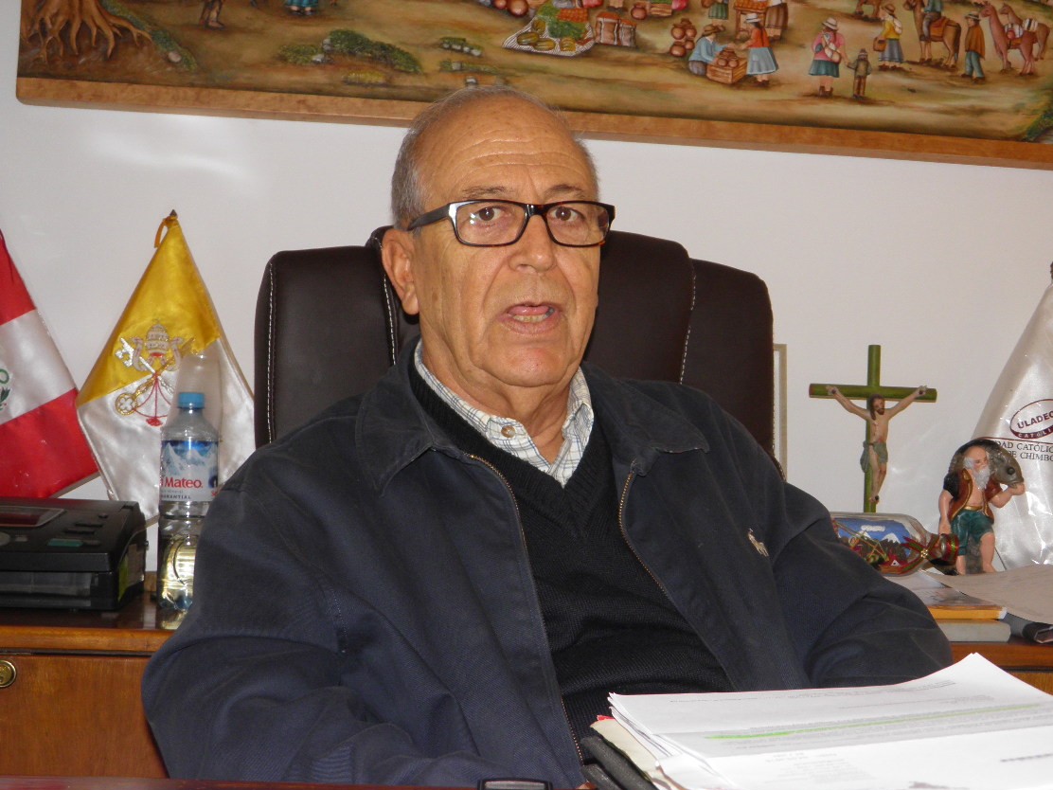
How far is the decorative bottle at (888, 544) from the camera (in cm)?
187.0
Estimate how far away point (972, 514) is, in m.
1.86
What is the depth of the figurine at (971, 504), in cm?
190.0
